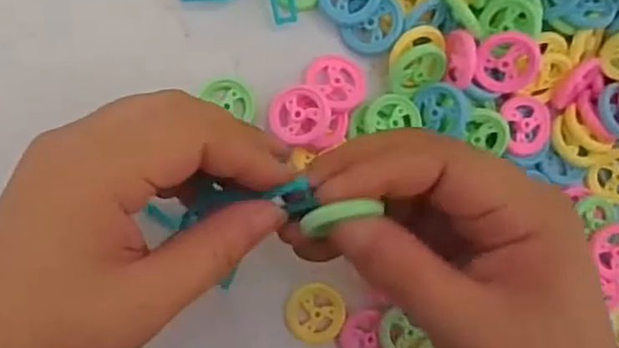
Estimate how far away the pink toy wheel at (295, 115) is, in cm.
30.7
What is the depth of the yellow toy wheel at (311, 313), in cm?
31.6
